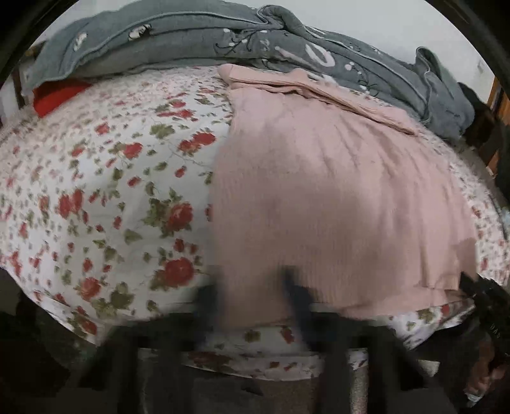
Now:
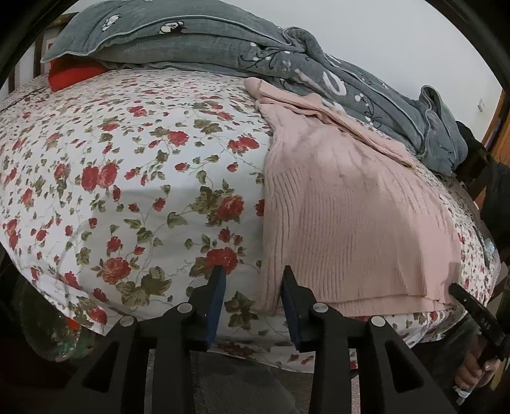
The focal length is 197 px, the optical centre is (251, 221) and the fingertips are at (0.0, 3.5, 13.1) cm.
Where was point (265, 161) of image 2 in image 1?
[216, 159]
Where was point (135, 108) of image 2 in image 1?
[101, 126]
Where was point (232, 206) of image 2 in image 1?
[181, 214]
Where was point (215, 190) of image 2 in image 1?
[163, 200]
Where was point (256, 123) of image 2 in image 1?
[219, 113]
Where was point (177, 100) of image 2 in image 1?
[142, 107]
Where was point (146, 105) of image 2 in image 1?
[111, 120]
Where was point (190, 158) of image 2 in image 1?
[141, 170]
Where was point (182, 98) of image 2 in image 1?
[148, 103]
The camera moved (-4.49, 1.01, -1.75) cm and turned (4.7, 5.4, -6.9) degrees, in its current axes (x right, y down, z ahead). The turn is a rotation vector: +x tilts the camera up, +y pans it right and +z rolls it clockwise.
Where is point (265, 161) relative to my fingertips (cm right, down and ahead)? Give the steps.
Same point in image 1: (216, 159)
Lens distortion: small
Corrected for the turn = (216, 159) rotated by (-4.7, -5.4, 6.9) degrees = (204, 170)
Parallax in x = 204 - 265 = -61 px
Pixels from centre = 204 - 251 = -47 px
Depth = (focal length * move right - pixels from centre * move ahead) / parallax = (197 * (-4.49) - (-47) * (-1.75)) / (-61) = (-884.53 - 82.25) / (-61) = -966.78 / (-61) = 15.8 cm
Right of the camera: about 1.2 cm
Down from the camera: about -5.0 cm
From the fingertips = (right, down, depth) - fingertips = (1.2, -5.0, 15.8) - (0.0, 3.5, 13.1) = (1.2, -8.5, 2.7) cm
Would closing now pinch that exact spot? no
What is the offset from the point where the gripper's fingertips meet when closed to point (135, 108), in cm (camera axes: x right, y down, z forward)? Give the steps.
Same point in image 1: (101, 126)
Lens distortion: too large to triangulate
Depth by eye: about 17.5 cm
Right of the camera: about -13.8 cm
Down from the camera: about -13.5 cm
From the fingertips = (right, down, depth) - fingertips = (-13.8, -13.5, 17.5) - (0.0, 3.5, 13.1) = (-13.8, -17.0, 4.4) cm
Would closing now pinch that exact spot? no
